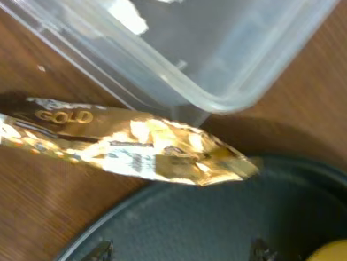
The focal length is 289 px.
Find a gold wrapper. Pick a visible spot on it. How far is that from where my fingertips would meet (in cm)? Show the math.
Where the fingertips would meet: pixel (181, 254), depth: about 9.5 cm
Gold wrapper: pixel (122, 147), depth: about 16.1 cm
Ahead = object depth - fingertip depth = 16.1 - 9.5 = 6.6 cm
Right of the fingertips: about -3.4 cm
Down from the fingertips: about -3.6 cm
Straight-line distance = sqrt(ahead^2 + right^2 + down^2) = sqrt(6.6^2 + (-3.4)^2 + (-3.6)^2) = 8.3 cm
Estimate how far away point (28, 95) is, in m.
0.183
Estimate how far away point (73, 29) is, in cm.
18.2
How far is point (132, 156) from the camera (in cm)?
16.3
